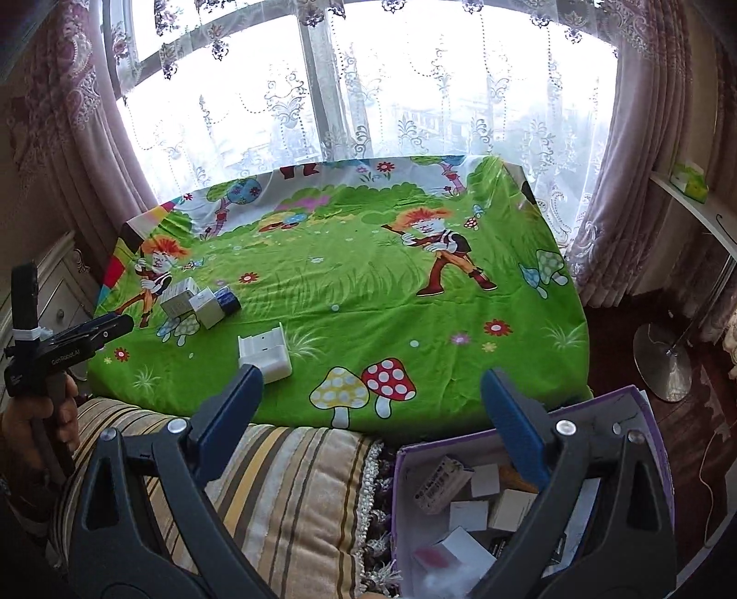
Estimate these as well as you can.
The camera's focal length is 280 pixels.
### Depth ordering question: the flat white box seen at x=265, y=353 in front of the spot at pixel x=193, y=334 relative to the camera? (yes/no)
yes

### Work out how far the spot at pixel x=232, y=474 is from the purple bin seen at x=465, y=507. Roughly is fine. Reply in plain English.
Between the spot at pixel x=232, y=474 and the purple bin seen at x=465, y=507, the distance is 24 cm.

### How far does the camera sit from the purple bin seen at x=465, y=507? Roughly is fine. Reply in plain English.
The purple bin seen at x=465, y=507 is at a depth of 23 cm.

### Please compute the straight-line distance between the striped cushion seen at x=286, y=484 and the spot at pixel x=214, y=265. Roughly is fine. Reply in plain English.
The distance from the striped cushion seen at x=286, y=484 to the spot at pixel x=214, y=265 is 47 cm.

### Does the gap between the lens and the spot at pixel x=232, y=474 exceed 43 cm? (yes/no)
no

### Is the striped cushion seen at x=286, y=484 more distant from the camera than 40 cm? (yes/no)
no

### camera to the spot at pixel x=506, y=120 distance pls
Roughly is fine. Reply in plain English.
The estimated depth of the spot at pixel x=506, y=120 from the camera is 64 cm.

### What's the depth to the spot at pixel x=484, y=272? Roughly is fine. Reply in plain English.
Measured from the camera, the spot at pixel x=484, y=272 is 41 cm away.

